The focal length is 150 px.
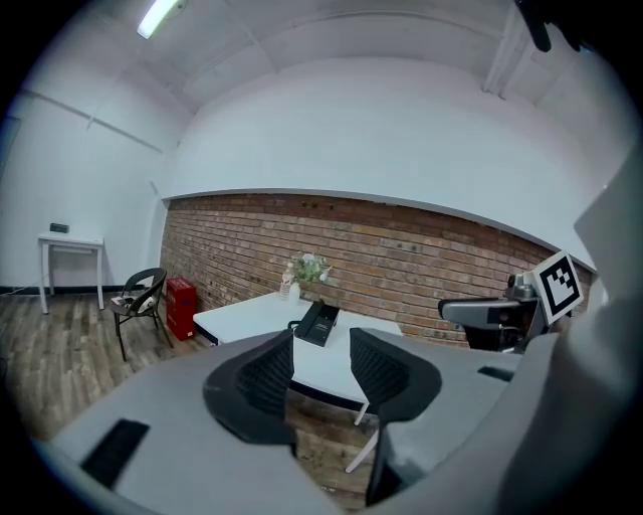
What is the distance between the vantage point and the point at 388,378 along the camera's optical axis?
64mm

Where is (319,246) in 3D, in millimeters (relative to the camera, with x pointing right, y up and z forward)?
(-18, 59, 972)

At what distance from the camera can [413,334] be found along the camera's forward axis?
30.58 inches

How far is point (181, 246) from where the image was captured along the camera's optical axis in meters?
1.466

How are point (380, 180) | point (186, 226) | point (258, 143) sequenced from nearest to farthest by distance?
point (380, 180), point (258, 143), point (186, 226)

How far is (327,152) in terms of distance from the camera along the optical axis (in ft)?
2.773

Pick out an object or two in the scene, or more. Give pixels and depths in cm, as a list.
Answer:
- telephone (317,323): 55.0 cm

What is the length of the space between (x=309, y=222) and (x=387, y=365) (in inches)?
38.77

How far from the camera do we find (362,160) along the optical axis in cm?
78.3

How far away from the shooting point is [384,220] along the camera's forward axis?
87.0 cm

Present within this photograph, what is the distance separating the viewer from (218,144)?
1.188 meters

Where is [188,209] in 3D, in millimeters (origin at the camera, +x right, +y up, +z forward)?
(-1656, 573, 1471)

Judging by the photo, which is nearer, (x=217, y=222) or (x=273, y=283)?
(x=273, y=283)

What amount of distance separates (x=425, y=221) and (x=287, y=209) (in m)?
0.914

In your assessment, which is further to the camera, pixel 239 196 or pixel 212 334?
pixel 239 196

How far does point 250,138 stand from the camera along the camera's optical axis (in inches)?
41.24

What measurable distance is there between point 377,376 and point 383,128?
116.5 cm

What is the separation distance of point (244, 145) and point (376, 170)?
1.128m
